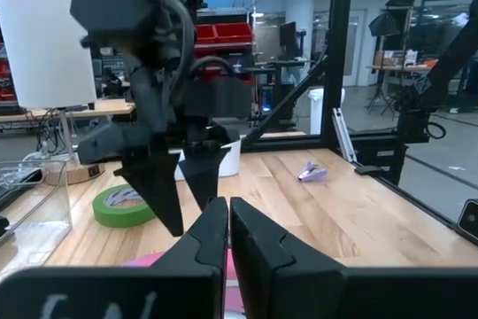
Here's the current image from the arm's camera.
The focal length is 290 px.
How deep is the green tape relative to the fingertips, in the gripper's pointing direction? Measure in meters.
0.296 m
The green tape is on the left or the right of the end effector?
Left
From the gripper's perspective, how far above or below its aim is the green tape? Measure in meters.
Down 0.179 m
